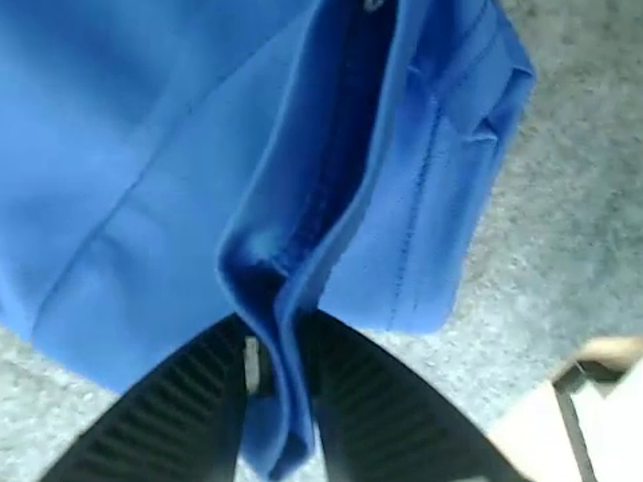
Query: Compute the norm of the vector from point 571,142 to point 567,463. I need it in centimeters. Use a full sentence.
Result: Measured point to point, point 571,142 and point 567,463 are 14.1 centimetres apart.
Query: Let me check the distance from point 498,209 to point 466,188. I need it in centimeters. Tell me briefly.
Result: Straight-line distance, point 498,209 to point 466,188: 2.8 centimetres.
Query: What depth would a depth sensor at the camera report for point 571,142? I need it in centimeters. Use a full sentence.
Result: The camera is separated from point 571,142 by 18.3 centimetres.
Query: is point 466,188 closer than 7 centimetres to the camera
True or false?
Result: false
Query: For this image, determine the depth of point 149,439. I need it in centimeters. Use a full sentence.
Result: The camera depth at point 149,439 is 9.2 centimetres.
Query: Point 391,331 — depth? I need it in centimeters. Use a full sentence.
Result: The camera sees point 391,331 at a depth of 20.4 centimetres.
